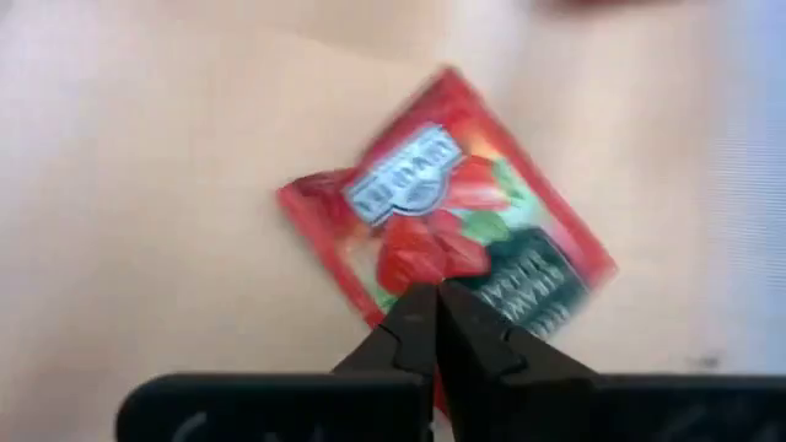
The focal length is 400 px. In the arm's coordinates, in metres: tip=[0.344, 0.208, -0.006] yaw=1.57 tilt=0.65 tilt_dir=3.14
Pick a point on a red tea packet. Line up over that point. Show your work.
Red tea packet: pixel (448, 220)
Where the gripper would land: (435, 288)
Gap right in the image ≈ 0.004 m
Gap up in the image ≈ 0.018 m
Image right, in the arm's axes = (cos(yaw), sin(yaw)) = (cos(1.57), sin(1.57)) = (0.001, 1.000)
Image up, in the arm's axes = (-sin(yaw), cos(yaw)) = (-1.000, 0.001)
Move = gap right × image right + gap up × image up = 0.004 × (0.001, 1.000) + 0.018 × (-1.000, 0.001) = (-0.018, 0.004) m
Target = tip + move = (0.344, 0.208) + (-0.018, 0.004) = (0.326, 0.212) m
Length of the move = √((-0.018)² + 0.004²) = 0.018 m
Lined up before the move (within 0.02 m)? 0.018 < 0.02, so yes
